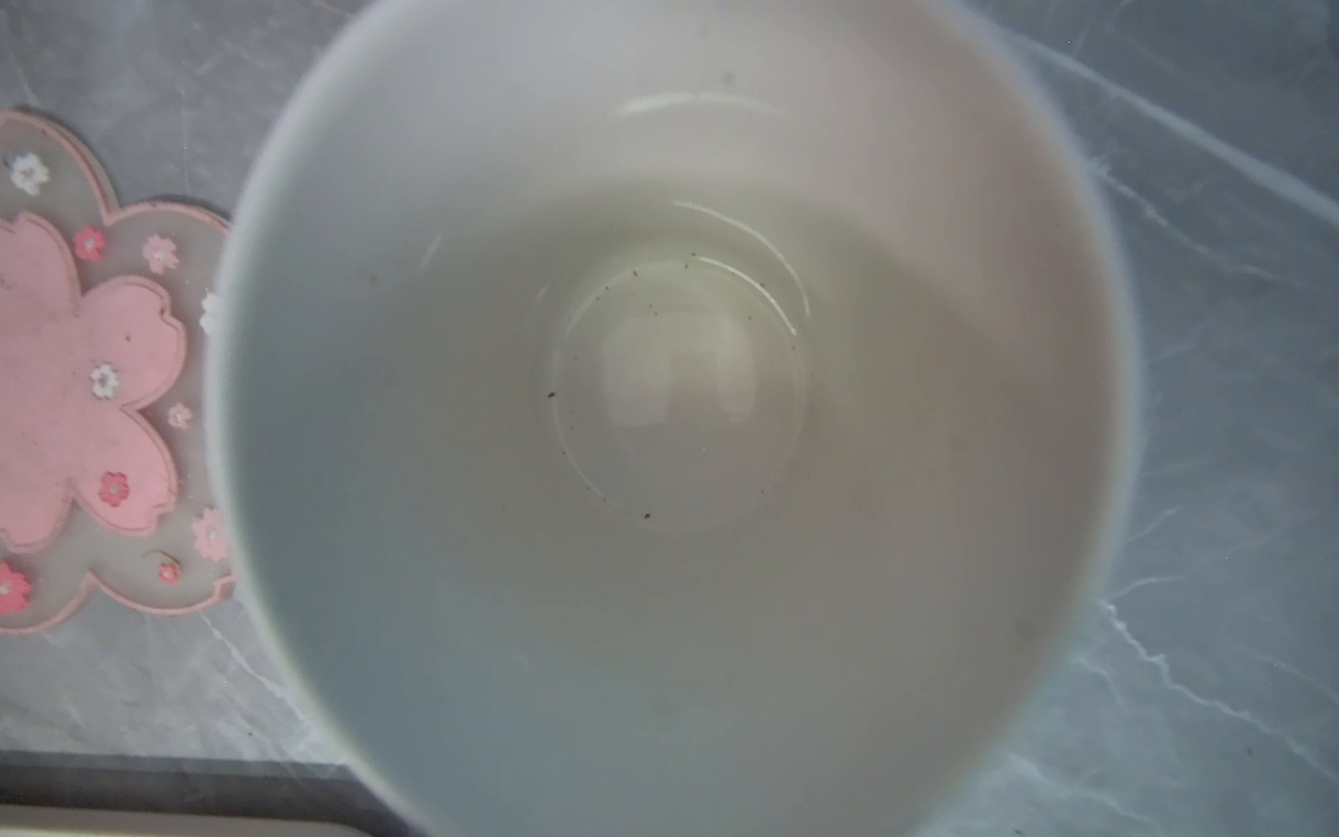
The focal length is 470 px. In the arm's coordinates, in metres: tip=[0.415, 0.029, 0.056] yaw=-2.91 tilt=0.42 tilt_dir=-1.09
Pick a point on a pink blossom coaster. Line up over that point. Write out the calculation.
Pink blossom coaster: pixel (109, 518)
Spot straight below the gripper: (664, 580)
Gap right in the picture ≈ -0.180 m
Gap up in the picture ≈ 0.014 m
Picture right, in the arm's axes = (cos(yaw), sin(yaw)) = (cos(-2.91), sin(-2.91)) = (-0.973, -0.230)
Picture up, in the arm's axes = (-sin(yaw), cos(yaw)) = (0.230, -0.973)
Move = gap right * picture right + gap up * picture up = -0.180 * (-0.973, -0.230) + 0.014 * (0.230, -0.973) = (0.178, 0.028) m
Goal = tip + move = (0.415, 0.029) + (0.178, 0.028) = (0.593, 0.057) m
Length of the move = sqrt(0.178^2 + 0.028^2) = 0.180 m
Already lined up (within 0.02 m)? 0.180 >= 0.02, so no
